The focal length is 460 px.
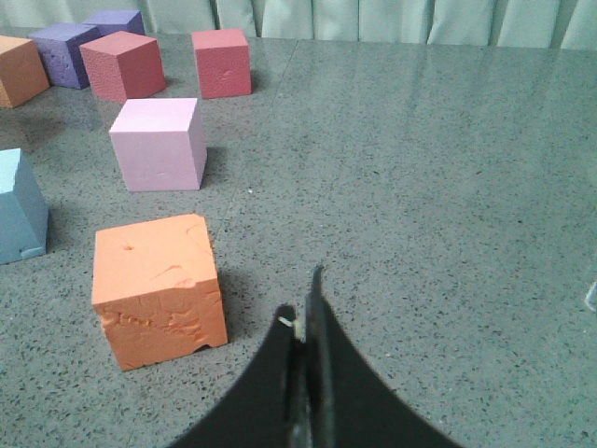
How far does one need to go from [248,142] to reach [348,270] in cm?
20.1

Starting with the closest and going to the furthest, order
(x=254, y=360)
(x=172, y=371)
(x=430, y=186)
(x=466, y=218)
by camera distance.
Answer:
(x=254, y=360), (x=172, y=371), (x=466, y=218), (x=430, y=186)

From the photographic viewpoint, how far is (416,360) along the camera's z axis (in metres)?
0.272

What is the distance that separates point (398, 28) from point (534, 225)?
43.6cm

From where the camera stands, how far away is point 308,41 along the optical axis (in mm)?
710

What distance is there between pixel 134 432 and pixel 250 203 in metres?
0.198

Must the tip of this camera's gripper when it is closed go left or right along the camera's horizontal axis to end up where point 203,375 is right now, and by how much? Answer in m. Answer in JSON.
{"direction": "left", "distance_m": 0.056}

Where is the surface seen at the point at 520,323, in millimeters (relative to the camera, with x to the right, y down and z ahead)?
(142, 70, 293)

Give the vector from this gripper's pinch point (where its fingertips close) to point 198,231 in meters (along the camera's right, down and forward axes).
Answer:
(-0.061, -0.021, 0.157)

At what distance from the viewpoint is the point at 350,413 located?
0.069 meters

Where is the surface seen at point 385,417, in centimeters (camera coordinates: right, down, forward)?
(1.3, 3.0, 6.8)

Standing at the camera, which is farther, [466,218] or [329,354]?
[466,218]

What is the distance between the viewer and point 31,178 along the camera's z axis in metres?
0.357

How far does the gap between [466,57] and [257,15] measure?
319 mm

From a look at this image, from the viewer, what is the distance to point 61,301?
310 millimetres

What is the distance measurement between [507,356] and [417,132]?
0.271 m

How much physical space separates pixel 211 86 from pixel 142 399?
383 millimetres

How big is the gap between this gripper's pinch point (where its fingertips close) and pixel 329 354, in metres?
0.030

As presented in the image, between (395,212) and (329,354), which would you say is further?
(395,212)

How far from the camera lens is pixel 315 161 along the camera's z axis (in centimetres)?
44.4

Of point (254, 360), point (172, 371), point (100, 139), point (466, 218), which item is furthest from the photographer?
point (100, 139)

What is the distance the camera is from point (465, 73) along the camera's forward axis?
608mm

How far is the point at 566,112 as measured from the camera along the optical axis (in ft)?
1.697

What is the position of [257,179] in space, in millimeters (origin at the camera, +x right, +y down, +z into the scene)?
(-34, -31, 419)

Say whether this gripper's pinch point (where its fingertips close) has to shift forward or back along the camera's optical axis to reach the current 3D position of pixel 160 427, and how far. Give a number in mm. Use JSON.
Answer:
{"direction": "forward", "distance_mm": 126}

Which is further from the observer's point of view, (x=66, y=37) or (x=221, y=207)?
(x=66, y=37)

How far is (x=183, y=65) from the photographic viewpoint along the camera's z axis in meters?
0.634
